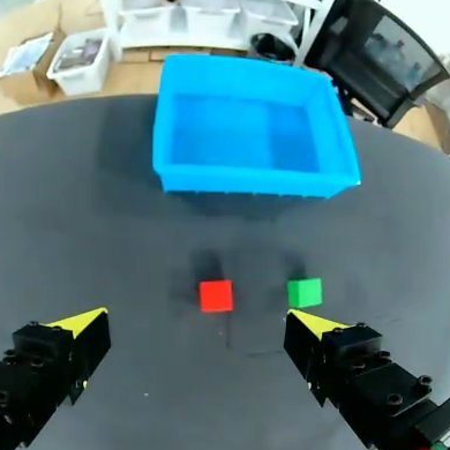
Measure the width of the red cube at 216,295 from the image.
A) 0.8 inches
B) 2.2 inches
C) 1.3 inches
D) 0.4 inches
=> C)
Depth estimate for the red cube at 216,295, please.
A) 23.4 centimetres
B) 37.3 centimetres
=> A)
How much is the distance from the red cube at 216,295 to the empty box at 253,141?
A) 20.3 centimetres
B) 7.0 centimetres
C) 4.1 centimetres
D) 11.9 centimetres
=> A)
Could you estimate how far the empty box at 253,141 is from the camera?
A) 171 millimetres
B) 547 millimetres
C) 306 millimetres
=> C)
